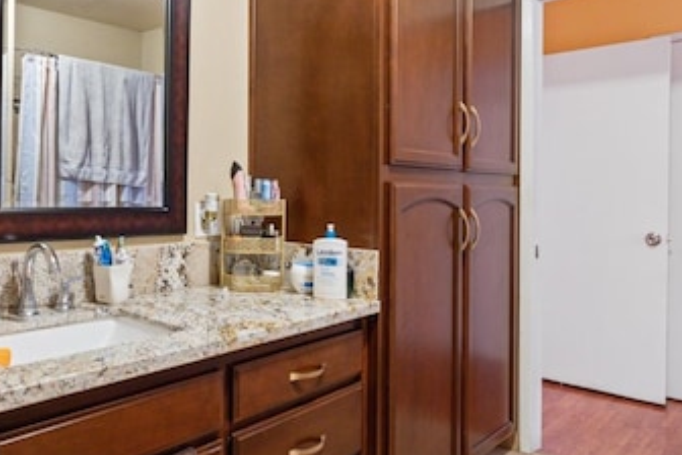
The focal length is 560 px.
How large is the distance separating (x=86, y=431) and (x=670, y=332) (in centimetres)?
338

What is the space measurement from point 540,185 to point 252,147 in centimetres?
219

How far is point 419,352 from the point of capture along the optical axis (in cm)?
195

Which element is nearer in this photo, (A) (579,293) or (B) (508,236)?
(B) (508,236)

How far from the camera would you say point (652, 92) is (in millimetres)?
3356

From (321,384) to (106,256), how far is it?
2.28ft

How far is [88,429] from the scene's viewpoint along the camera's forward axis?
3.19 feet

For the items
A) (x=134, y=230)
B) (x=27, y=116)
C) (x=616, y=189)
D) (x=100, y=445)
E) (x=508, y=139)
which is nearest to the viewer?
(x=100, y=445)

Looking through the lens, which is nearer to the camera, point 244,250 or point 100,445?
point 100,445

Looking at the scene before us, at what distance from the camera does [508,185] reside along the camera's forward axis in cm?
256

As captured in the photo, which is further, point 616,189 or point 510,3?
point 616,189

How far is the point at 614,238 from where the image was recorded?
3.51 metres

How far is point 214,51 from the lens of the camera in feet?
6.20

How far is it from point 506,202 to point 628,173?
4.15ft

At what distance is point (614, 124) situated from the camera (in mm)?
3459

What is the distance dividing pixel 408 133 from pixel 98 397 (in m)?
1.23

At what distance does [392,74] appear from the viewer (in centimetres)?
175

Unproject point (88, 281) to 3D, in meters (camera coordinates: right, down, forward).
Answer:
(-0.73, 0.16, 1.52)

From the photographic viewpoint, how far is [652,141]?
338cm

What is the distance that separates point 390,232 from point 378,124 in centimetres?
33

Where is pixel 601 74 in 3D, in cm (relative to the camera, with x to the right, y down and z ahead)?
(140, -87, 348)

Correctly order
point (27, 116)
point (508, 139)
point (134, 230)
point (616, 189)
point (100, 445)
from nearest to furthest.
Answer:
point (100, 445), point (27, 116), point (134, 230), point (508, 139), point (616, 189)

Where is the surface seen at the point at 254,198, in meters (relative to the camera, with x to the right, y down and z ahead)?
(-0.29, -0.10, 1.81)
